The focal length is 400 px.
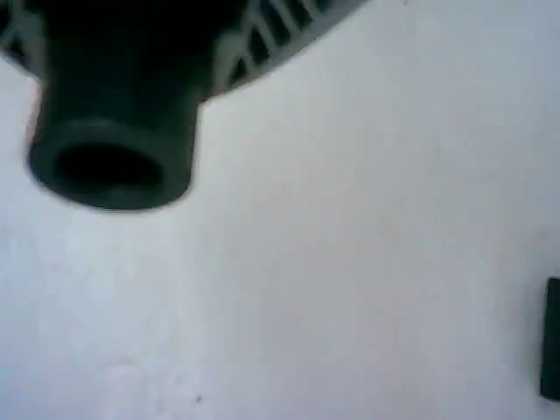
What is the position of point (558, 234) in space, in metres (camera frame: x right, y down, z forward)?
(0.150, 0.016, 0.211)

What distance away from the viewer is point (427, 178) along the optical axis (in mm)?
224

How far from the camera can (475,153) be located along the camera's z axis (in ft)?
0.719

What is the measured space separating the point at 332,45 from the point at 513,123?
0.108 m

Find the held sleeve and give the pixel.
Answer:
(110, 149)

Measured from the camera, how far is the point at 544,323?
0.698 feet

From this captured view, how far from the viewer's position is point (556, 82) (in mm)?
212

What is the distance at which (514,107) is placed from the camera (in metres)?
0.216

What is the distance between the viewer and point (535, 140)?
21.4 centimetres

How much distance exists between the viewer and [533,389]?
8.44 inches

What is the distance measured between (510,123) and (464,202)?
0.160 feet

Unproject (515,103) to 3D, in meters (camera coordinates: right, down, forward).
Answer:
(0.130, -0.054, 0.216)

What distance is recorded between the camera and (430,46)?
22.3cm

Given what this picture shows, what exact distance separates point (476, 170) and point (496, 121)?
2.8 cm

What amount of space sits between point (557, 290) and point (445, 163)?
0.087m
